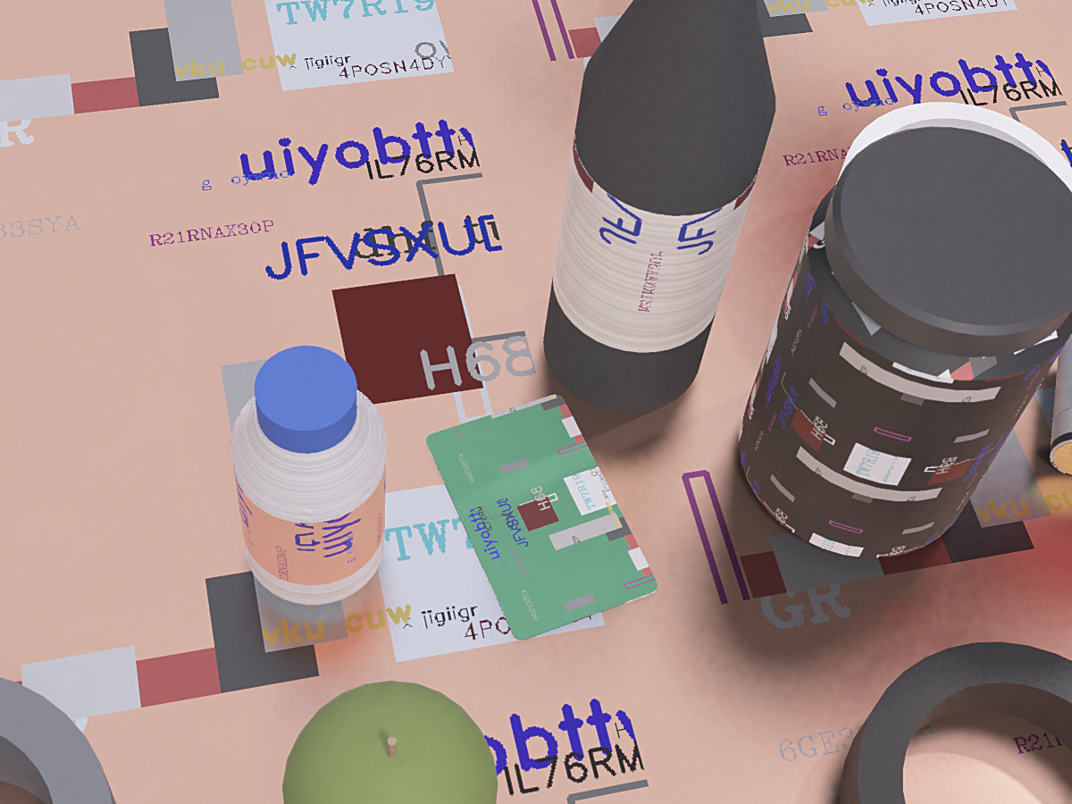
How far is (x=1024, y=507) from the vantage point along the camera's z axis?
605 mm

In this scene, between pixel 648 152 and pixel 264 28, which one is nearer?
pixel 648 152

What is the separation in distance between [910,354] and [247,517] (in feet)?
0.69

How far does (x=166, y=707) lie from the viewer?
0.54 m

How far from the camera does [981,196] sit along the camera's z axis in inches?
19.63

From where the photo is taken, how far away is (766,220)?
66.7 centimetres

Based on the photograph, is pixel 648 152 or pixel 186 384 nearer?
pixel 648 152

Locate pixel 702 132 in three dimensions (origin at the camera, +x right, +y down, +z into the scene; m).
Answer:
(0.049, -0.079, 0.490)

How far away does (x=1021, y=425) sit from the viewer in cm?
62.4

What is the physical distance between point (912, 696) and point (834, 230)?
0.510ft

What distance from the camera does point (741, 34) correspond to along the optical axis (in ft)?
1.56

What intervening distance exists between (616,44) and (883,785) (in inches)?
9.50

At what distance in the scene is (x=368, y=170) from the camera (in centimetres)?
66.4

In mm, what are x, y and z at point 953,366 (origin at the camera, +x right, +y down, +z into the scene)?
(122, -10, 486)

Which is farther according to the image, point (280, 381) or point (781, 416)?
point (781, 416)

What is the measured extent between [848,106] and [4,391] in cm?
36.0

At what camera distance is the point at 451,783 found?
0.47 m
